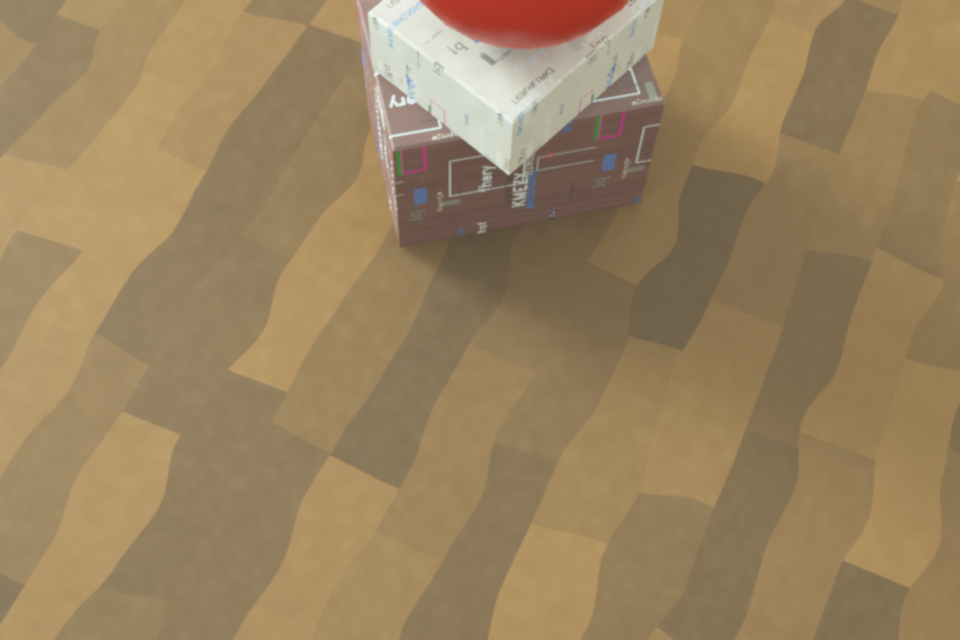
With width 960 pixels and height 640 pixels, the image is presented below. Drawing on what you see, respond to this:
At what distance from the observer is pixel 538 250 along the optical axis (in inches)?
16.92

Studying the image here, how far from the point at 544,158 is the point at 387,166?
0.053 metres

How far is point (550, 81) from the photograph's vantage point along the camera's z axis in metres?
0.357

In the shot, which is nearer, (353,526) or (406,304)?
(353,526)

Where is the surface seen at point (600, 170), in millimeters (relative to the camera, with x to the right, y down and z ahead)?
(40, -50, 414)

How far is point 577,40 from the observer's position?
1.193 ft

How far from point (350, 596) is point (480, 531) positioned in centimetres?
4.4

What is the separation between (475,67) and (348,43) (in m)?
0.126

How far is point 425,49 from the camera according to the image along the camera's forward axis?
1.185 ft

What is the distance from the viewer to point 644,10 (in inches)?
14.59

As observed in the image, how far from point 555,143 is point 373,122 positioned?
0.254 ft

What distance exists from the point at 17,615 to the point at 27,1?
239 millimetres

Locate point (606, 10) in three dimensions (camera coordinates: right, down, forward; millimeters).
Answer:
(34, -82, 331)

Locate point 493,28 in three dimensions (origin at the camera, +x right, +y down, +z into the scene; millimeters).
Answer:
(4, -77, 329)

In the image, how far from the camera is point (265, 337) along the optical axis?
0.412 meters

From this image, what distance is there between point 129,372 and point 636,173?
18.1cm

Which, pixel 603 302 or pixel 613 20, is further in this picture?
pixel 603 302

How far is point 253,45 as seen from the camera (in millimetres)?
469

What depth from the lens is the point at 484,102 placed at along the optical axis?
354mm

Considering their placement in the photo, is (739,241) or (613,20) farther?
(739,241)

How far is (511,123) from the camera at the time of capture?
350 mm
